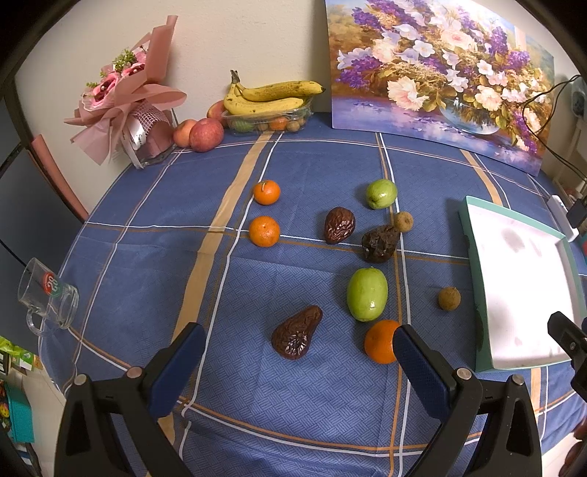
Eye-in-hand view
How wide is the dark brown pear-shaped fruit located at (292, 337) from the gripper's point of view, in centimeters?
2.8 centimetres
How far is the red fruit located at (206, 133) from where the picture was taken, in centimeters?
37.4 centimetres
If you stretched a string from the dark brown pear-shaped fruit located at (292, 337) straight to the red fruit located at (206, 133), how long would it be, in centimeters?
41.0 centimetres
